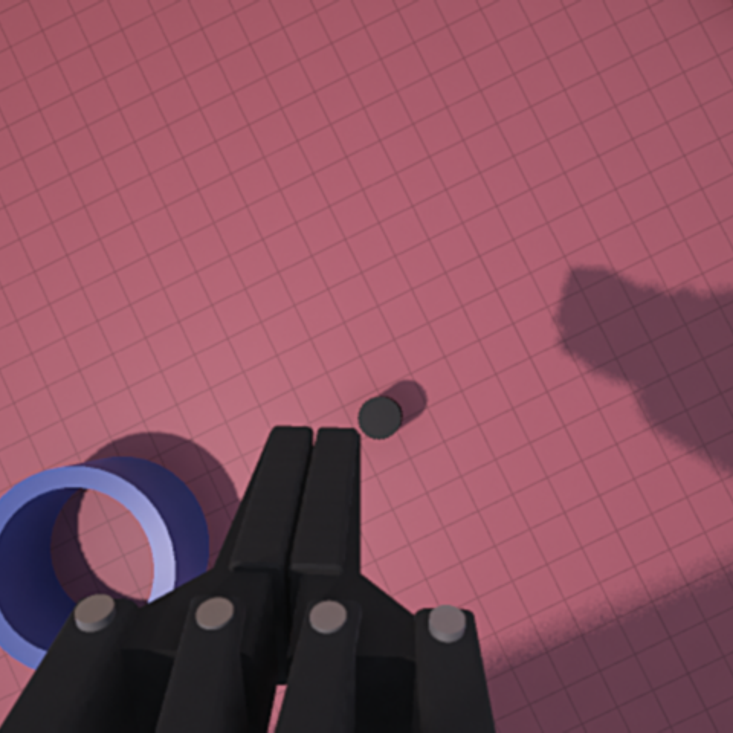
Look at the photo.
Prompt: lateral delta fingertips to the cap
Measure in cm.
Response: 0.6 cm to the right

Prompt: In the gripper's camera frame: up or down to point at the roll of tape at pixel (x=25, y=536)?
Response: down

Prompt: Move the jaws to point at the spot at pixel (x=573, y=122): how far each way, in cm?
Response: 10.6 cm to the right, 3.0 cm up

